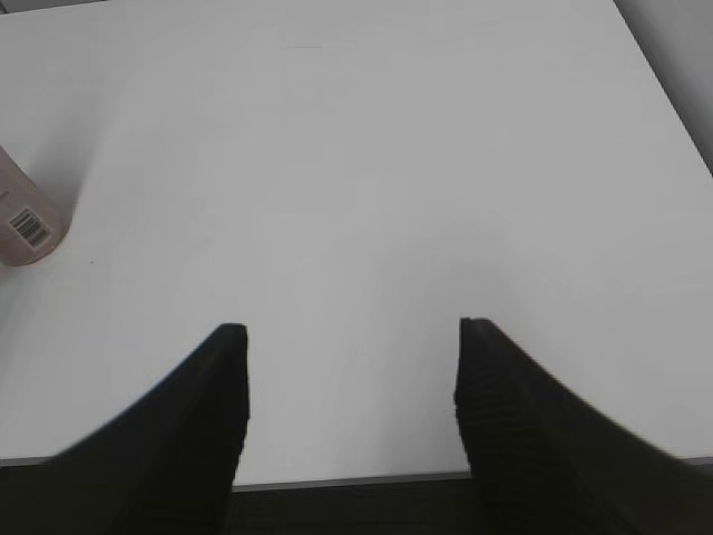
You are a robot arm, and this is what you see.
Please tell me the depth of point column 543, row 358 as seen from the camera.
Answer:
344 mm
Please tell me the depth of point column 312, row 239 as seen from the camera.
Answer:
409 mm
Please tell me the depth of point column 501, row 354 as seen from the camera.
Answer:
100 mm
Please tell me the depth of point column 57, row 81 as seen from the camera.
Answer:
539 mm
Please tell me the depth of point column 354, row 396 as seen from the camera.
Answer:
341 mm
